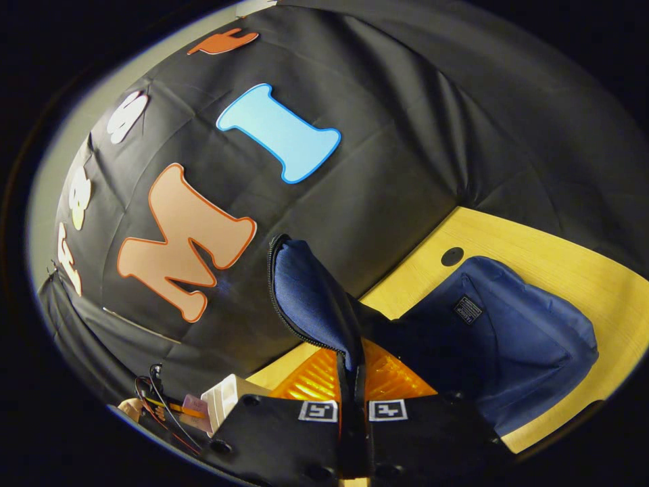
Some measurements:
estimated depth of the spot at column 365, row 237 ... 52.4 cm
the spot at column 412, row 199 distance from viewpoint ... 50.7 cm
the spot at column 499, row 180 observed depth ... 46.2 cm
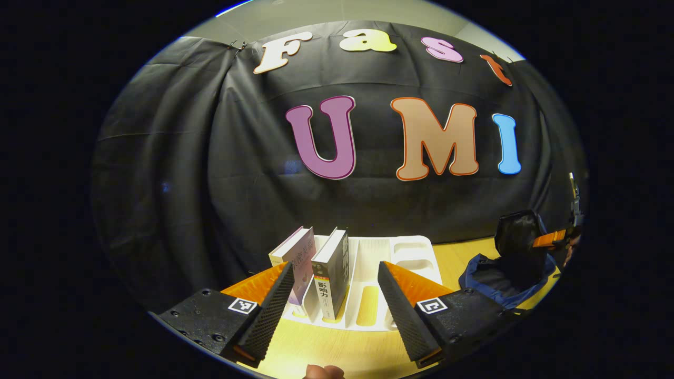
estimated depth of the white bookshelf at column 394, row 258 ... 35.2 cm
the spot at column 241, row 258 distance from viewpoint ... 63.0 cm
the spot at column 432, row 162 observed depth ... 50.9 cm
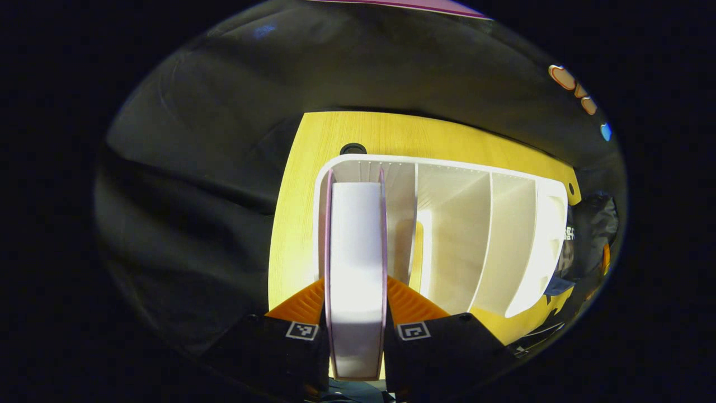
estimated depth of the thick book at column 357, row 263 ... 10.5 cm
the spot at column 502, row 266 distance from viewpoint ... 19.6 cm
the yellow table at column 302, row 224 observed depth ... 32.5 cm
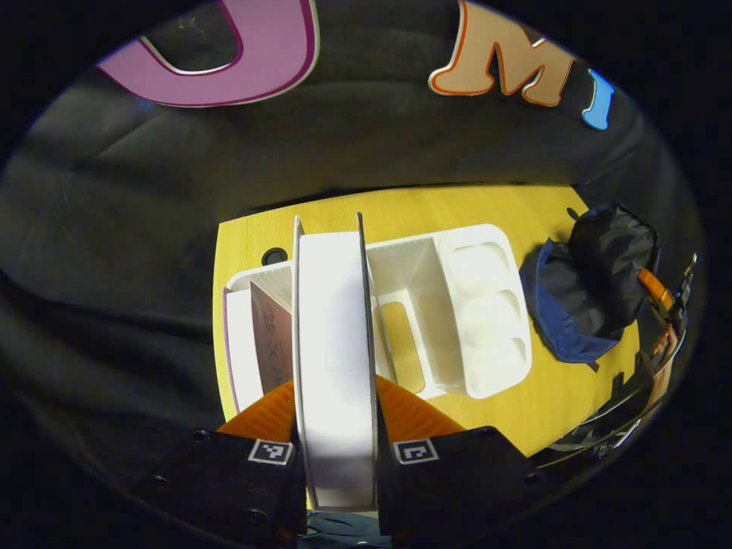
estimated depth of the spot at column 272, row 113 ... 23.1 cm
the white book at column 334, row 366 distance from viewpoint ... 10.4 cm
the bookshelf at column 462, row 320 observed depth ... 27.0 cm
